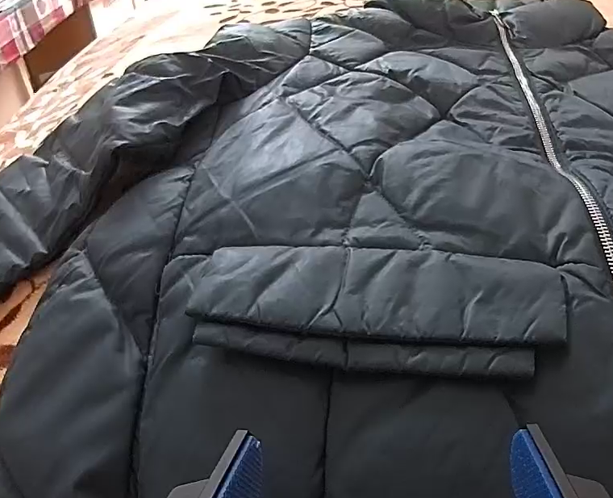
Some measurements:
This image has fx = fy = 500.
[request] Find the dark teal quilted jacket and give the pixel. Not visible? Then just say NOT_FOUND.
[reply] x=393, y=189
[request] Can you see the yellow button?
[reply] Nope.
